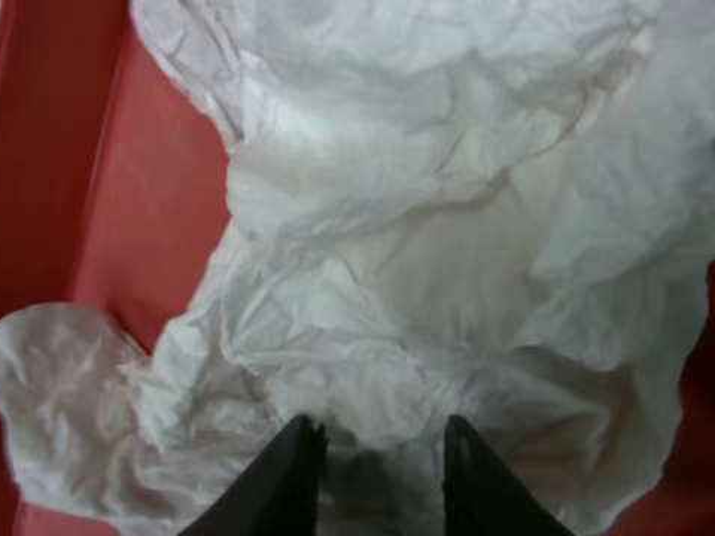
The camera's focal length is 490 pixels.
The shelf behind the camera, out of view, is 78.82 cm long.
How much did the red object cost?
Can't tell from the photo.

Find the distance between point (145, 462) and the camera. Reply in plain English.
Looking through the camera, point (145, 462) is about 9.4 centimeters away.

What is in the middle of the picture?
It is a crumpled, thin white material that looks like tissue or a napkin.

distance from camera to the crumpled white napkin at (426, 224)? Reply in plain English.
Relative to the camera, the crumpled white napkin at (426, 224) sits at a depth of 9.7 centimeters.

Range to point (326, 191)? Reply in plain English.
Seen from the camera, point (326, 191) lies at a depth of 9.2 centimeters.

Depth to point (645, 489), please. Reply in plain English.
In camera coordinates, point (645, 489) has a depth of 9.6 centimeters.

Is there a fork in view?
No, there isn't.

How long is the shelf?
The shelf is 78.82 cm long.

